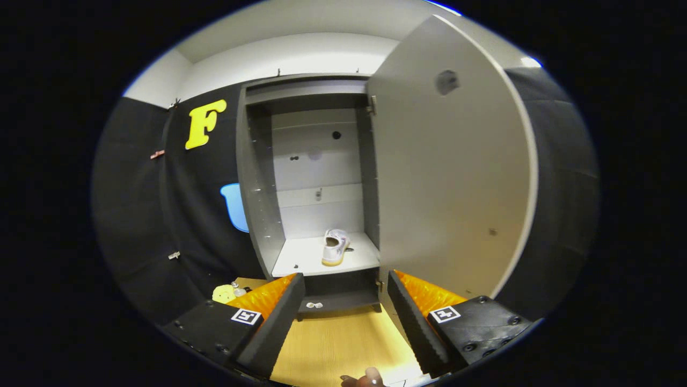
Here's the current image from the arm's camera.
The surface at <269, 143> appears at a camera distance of 23.4in.
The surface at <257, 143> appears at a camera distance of 18.8in.
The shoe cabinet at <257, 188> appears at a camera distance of 18.4in.
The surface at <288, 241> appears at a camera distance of 26.5in.
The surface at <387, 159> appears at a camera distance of 15.1in.
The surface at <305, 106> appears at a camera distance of 20.9in.
